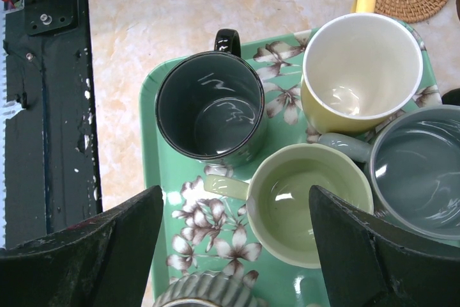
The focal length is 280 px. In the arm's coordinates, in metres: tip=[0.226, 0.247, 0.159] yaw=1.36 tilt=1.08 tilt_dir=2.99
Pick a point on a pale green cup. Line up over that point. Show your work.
Pale green cup: at (305, 165)
Where the gripper would land: (245, 198)
Error right in the picture ≈ 0.050 m
Error up in the picture ≈ 0.032 m
Picture right, in the arm's axes = (cos(yaw), sin(yaw)) = (cos(1.36), sin(1.36)) = (0.209, 0.978)
Picture up, in the arm's axes = (-sin(yaw), cos(yaw)) = (-0.978, 0.209)
Move = error right * picture right + error up * picture up = 0.050 * (0.209, 0.978) + 0.032 * (-0.978, 0.209) = (-0.021, 0.056) m
New position = tip + move = (0.226, 0.247) + (-0.021, 0.056) = (0.205, 0.303) m
Length of the move = sqrt((-0.021)^2 + 0.056^2) = 0.060 m
Already lined up (within 0.02 m)? 0.060 >= 0.02, so no
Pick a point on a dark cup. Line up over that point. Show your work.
Dark cup: at (211, 121)
Where the gripper would land: (245, 198)
Error right in the picture ≈ -0.043 m
Error up in the picture ≈ 0.087 m
Picture right, in the arm's axes = (cos(yaw), sin(yaw)) = (cos(1.36), sin(1.36)) = (0.209, 0.978)
Picture up, in the arm's axes = (-sin(yaw), cos(yaw)) = (-0.978, 0.209)
Move = error right * picture right + error up * picture up = -0.043 * (0.209, 0.978) + 0.087 * (-0.978, 0.209) = (-0.094, -0.024) m
New position = tip + move = (0.226, 0.247) + (-0.094, -0.024) = (0.132, 0.223) m
Length of the move = sqrt((-0.094)^2 + (-0.024)^2) = 0.097 m
Already lined up (within 0.02 m)? 0.097 >= 0.02, so no
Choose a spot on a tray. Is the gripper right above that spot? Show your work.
Tray: at (200, 244)
Where the gripper would land: (245, 198)
Error right in the picture ≈ -0.057 m
Error up in the picture ≈ -0.042 m
Picture right, in the arm's axes = (cos(yaw), sin(yaw)) = (cos(1.36), sin(1.36)) = (0.209, 0.978)
Picture up, in the arm's axes = (-sin(yaw), cos(yaw)) = (-0.978, 0.209)
Move = error right * picture right + error up * picture up = -0.057 * (0.209, 0.978) + (-0.042) * (-0.978, 0.209) = (0.029, -0.065) m
New position = tip + move = (0.226, 0.247) + (0.029, -0.065) = (0.255, 0.182) m
Length of the move = sqrt(0.029^2 + (-0.065)^2) = 0.071 m
Lined up (within 0.02 m)? 0.071 >= 0.02, so no
